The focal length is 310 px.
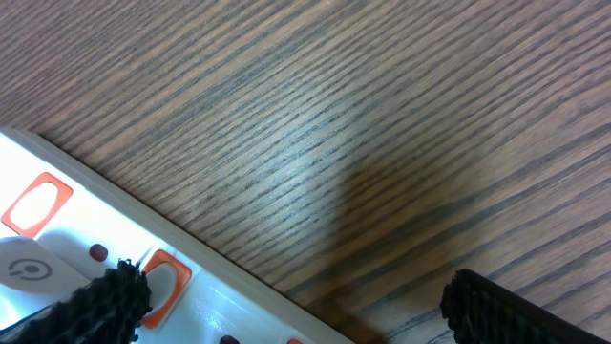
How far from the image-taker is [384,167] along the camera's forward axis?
11.4cm

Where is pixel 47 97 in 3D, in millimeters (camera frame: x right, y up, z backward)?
(-112, 32, -134)

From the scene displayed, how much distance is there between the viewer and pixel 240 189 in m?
0.121

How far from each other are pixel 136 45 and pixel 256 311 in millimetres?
116

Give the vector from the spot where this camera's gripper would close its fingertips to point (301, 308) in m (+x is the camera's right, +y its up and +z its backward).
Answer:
(0.000, -0.016, -0.020)

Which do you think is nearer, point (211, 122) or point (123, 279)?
point (123, 279)

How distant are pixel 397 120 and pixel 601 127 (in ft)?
0.224

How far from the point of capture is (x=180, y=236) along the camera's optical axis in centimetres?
11.6

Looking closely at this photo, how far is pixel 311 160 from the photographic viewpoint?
0.118 m

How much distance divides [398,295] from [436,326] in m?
0.017

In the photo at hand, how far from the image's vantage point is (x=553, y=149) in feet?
0.351

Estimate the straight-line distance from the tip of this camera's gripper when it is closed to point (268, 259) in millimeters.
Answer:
27

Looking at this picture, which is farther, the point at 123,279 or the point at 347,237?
the point at 347,237

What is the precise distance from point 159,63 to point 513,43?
0.445 feet

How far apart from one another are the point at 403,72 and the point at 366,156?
34 mm

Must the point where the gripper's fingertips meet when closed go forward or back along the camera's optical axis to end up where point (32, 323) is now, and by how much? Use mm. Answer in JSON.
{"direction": "back", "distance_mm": 34}

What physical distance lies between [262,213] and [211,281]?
0.100 feet

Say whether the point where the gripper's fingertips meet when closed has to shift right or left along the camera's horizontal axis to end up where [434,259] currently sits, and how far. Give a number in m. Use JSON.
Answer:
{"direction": "right", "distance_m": 0.048}

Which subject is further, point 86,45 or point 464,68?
point 86,45

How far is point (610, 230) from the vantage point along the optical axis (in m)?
0.104

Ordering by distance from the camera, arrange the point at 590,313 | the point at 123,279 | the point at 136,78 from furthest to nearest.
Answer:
the point at 136,78 > the point at 590,313 > the point at 123,279

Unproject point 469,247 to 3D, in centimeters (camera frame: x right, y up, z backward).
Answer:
(5.9, -2.7, -11.0)

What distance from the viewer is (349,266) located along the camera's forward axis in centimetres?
11.5

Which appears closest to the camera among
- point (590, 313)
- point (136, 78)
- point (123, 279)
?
point (123, 279)

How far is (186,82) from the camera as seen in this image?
0.126 m

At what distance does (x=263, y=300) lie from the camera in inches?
4.14

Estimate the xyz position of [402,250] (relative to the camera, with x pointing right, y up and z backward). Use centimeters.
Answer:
(3.6, -2.9, -11.3)
